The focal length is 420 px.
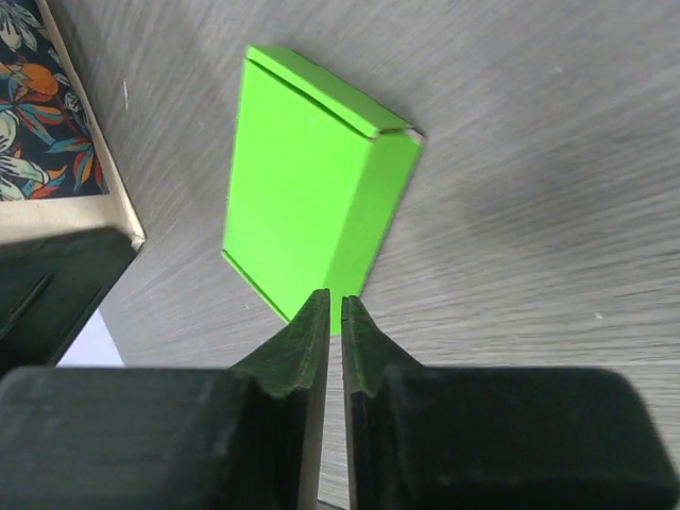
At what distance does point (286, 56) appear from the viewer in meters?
0.186

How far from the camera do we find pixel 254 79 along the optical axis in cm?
18.8

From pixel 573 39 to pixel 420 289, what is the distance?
113 millimetres

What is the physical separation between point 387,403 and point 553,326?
0.138 metres

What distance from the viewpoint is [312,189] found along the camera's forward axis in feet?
0.605

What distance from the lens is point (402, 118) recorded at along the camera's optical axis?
172 millimetres

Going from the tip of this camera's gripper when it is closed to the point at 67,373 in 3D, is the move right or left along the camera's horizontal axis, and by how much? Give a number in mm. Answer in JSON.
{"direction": "left", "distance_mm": 21}

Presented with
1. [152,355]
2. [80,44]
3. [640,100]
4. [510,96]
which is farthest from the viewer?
[152,355]

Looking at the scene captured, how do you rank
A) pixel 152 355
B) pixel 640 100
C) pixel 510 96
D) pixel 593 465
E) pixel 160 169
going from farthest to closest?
pixel 152 355 → pixel 160 169 → pixel 510 96 → pixel 640 100 → pixel 593 465

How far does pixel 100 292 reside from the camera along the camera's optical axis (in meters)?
0.195

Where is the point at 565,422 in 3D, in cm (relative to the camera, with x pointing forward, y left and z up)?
(3.2, -1.8, -1.3)

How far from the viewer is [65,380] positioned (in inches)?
1.36

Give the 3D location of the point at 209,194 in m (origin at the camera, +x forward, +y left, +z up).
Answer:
(0.300, 0.095, 0.043)

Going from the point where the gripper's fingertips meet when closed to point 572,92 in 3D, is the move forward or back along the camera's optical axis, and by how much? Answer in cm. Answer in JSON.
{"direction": "back", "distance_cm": 2.1}

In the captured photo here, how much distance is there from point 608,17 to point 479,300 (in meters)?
0.106

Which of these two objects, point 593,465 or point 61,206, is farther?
point 61,206

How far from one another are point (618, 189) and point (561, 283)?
0.038 m

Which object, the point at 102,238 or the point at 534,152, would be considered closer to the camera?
the point at 534,152

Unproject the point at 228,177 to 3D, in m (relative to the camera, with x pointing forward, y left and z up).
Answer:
(0.275, 0.075, 0.051)

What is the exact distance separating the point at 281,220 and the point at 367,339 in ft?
0.393

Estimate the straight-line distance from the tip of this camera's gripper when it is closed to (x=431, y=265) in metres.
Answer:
0.058

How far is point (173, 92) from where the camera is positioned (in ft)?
0.945

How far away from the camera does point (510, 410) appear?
0.033m

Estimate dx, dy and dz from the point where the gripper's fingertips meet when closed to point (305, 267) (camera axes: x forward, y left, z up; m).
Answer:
(0.058, 0.015, 0.012)

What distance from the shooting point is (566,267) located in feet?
0.480

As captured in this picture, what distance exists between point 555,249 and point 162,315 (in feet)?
1.378

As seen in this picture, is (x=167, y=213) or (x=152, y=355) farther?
(x=152, y=355)
